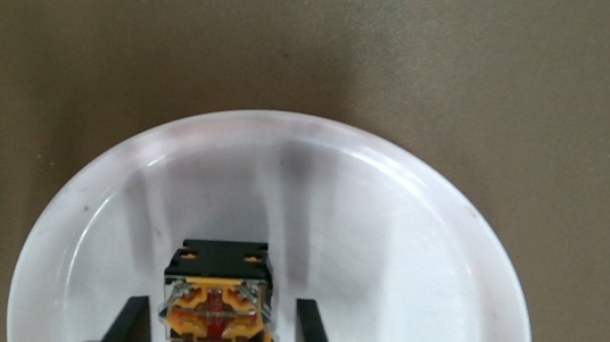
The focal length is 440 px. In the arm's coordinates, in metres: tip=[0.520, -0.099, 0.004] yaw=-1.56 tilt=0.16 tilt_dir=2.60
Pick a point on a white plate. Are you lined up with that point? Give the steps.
White plate: at (371, 234)
Spot straight below the gripper: (225, 323)
Offset right in the image ≈ 0.052 m
Offset up in the image ≈ 0.035 m
Image right, in the arm's axes = (cos(yaw), sin(yaw)) = (cos(-1.56), sin(-1.56)) = (0.011, -1.000)
Image up, in the arm's axes = (-sin(yaw), cos(yaw)) = (1.000, 0.011)
Move = offset right × image right + offset up × image up = 0.052 × (0.011, -1.000) + 0.035 × (1.000, 0.011) = (0.036, -0.052) m
New position = tip + move = (0.520, -0.099) + (0.036, -0.052) = (0.556, -0.151) m
Length of the move = √(0.036² + (-0.052)²) = 0.063 m
Lined up (within 0.02 m)? 0.063 ≥ 0.02, so no
